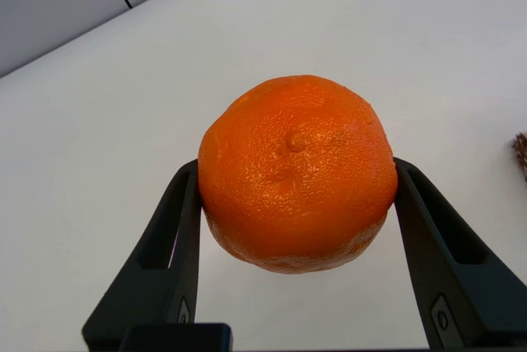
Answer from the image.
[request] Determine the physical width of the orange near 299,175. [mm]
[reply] 63 millimeters
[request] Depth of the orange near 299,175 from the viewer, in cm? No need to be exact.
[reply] 9 centimeters
